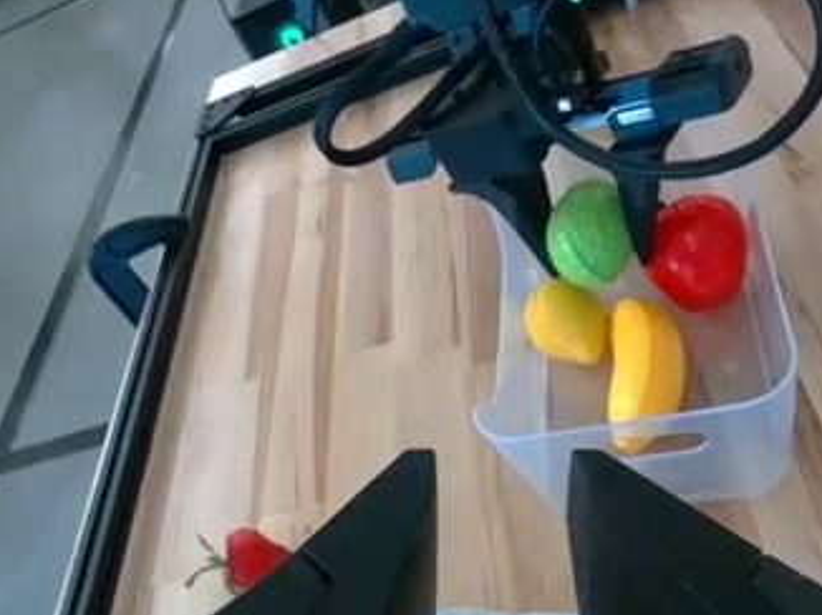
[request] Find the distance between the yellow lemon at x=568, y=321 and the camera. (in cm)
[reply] 44.9cm
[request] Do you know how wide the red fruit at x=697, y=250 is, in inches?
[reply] 2.0in
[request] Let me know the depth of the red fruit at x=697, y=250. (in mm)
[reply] 427mm
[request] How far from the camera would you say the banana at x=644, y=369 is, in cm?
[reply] 41.8cm
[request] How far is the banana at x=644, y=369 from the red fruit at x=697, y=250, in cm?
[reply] 6.9cm
